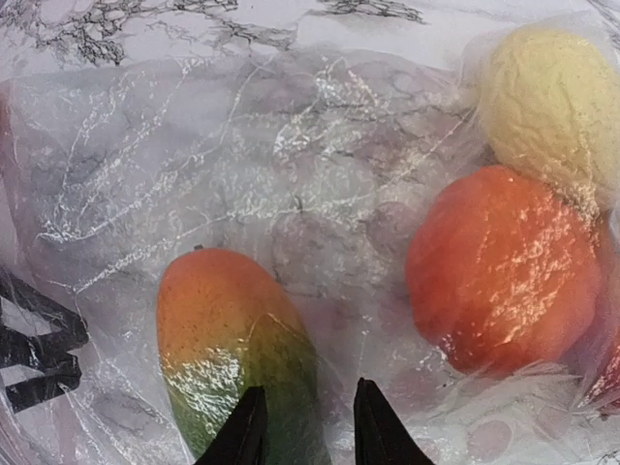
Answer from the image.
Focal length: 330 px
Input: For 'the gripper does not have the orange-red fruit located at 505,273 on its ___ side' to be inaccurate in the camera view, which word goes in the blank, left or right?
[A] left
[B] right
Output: [B] right
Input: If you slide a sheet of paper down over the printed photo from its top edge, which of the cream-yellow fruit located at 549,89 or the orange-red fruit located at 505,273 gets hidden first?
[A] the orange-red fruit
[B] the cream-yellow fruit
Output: [B] the cream-yellow fruit
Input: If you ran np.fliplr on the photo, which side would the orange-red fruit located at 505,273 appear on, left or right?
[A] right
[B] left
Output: [B] left
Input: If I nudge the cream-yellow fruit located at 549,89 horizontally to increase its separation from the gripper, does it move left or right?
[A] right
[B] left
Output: [A] right
